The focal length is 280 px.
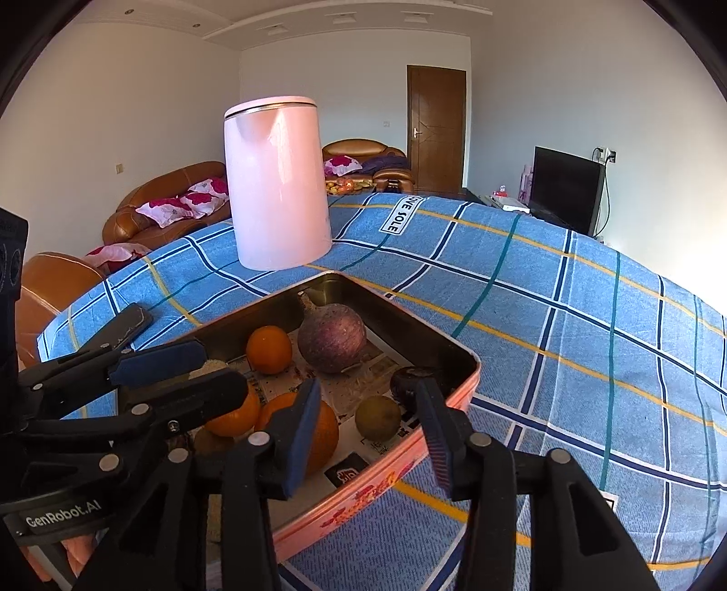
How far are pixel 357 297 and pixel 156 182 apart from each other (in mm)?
2867

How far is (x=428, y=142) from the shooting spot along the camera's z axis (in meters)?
3.575

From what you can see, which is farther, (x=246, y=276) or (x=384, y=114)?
(x=384, y=114)

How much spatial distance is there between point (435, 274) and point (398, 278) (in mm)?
45

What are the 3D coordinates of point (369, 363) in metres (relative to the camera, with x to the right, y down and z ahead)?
(0.002, 0.038, 0.207)

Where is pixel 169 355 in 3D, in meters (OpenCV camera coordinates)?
(-0.107, 0.023, 0.123)

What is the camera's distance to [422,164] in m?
3.795

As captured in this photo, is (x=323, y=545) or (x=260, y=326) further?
(x=260, y=326)

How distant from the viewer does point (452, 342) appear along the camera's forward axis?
160 mm

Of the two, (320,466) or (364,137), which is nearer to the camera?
(320,466)

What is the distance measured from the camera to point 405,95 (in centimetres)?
310.5

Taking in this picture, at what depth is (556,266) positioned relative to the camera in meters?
0.275

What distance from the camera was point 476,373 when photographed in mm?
138

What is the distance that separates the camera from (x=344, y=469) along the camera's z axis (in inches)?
5.50

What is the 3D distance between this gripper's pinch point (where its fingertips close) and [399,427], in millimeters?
47

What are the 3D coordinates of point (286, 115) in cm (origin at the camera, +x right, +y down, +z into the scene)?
(-8.9, -21.7, 24.0)

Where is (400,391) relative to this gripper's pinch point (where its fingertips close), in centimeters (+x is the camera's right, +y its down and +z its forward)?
(1.8, 0.9, 3.0)

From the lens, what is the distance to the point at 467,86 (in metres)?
2.938

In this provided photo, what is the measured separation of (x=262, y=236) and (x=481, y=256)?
10.54 inches

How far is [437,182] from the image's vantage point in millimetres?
3942

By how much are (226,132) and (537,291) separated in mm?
404

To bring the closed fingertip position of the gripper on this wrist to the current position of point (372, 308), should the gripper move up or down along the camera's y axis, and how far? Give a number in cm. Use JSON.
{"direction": "up", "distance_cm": 4.0}

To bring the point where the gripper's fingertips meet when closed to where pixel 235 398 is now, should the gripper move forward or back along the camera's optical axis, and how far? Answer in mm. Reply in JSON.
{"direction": "back", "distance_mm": 27}

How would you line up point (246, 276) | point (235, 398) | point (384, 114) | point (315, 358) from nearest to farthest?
point (235, 398) → point (315, 358) → point (246, 276) → point (384, 114)

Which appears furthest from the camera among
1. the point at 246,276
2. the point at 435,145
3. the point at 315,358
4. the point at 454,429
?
the point at 435,145

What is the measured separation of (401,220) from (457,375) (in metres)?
0.275

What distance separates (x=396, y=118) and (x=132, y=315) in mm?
4257
